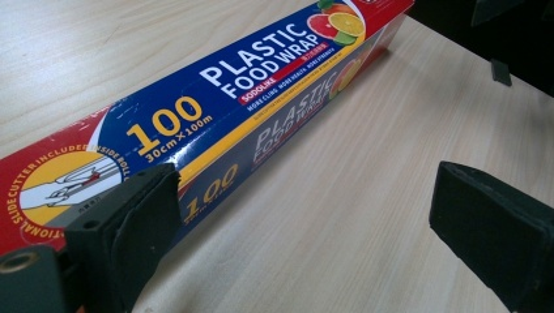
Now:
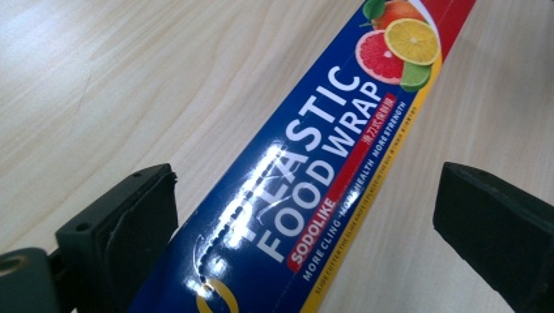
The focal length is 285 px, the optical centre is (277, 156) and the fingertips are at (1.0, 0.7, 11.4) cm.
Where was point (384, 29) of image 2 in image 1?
[329, 14]
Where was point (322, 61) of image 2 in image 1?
[282, 20]
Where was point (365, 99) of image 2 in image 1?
[307, 41]
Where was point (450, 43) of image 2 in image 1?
[374, 30]
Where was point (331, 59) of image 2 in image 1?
[290, 20]
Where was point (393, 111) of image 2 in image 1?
[325, 50]
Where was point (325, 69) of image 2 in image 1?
[285, 24]
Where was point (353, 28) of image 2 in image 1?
[308, 10]
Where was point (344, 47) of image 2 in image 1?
[300, 17]
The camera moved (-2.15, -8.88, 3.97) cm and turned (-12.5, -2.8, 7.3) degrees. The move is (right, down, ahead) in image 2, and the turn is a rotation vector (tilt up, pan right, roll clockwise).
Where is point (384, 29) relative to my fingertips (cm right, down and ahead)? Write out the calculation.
Same point in image 1: (329, 14)
Lens distortion: small
With the camera's turn undone = (329, 14) rotated by (12.5, 2.8, -7.3) degrees = (327, -84)
Shift in y = -84 − 29 = -113 px
Pixels from centre = -84 − 156 = -240 px
Depth = (focal length × move down − pixels from centre × move ahead) / shift = (285 × (-8.88) − (-240) × 3.97) / (-113) = (-2530.8 − (-952.8)) / (-113) = -1578 / (-113) = 14.0 cm
Right of the camera = (x − centre x) × depth / focal length = (384 − 277) × 14.0 / 285 = 5.3 cm
Down from the camera = (y − centre y) × depth / focal length = (29 − 156) × 14.0 / 285 = -6.2 cm
From the fingertips = (right, down, depth) − fingertips = (5.3, -6.2, 14.0) − (1.0, 0.7, 11.4) = (4.3, -6.9, 2.6) cm
Would closing now pinch that exact spot? no
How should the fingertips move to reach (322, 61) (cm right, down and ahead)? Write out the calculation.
Same point in image 1: (282, 20)
Lens distortion: small
With the camera's turn undone = (282, 20) rotated by (12.5, 2.8, -7.3) degrees = (273, -67)
Shift in y = -67 − 61 = -128 px
Pixels from centre = -67 − 156 = -223 px
Depth = (focal length × move down − pixels from centre × move ahead) / shift = (285 × (-8.88) − (-223) × 3.97) / (-128) = (-2530.8 − (-885.31)) / (-128) = -1645.49 / (-128) = 12.9 cm
Right of the camera = (x − centre x) × depth / focal length = (322 − 277) × 12.9 / 285 = 2.0 cm
Down from the camera = (y − centre y) × depth / focal length = (61 − 156) × 12.9 / 285 = -4.3 cm
From the fingertips = (right, down, depth) − fingertips = (2.0, -4.3, 12.9) − (1.0, 0.7, 11.4) = (1.0, -5.0, 1.5) cm
Would closing now pinch that exact spot? no
